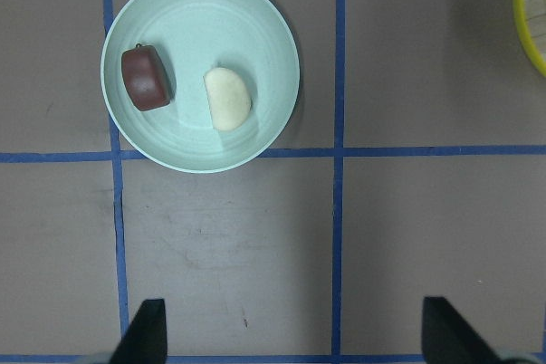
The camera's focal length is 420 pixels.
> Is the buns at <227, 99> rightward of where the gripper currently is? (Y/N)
N
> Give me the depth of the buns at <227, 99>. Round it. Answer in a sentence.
The depth of the buns at <227, 99> is 41 centimetres.
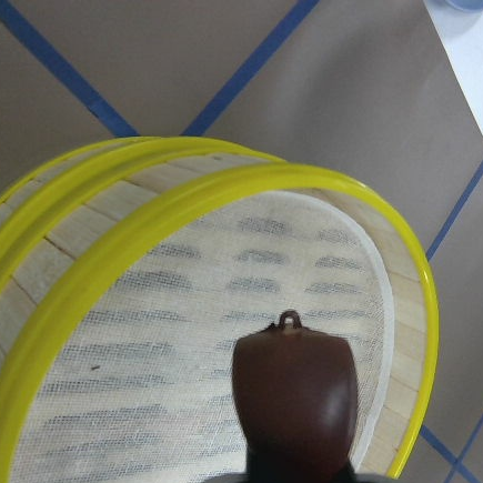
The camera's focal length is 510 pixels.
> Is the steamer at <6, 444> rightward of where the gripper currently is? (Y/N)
N
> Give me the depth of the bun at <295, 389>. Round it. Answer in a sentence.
The depth of the bun at <295, 389> is 14 centimetres.
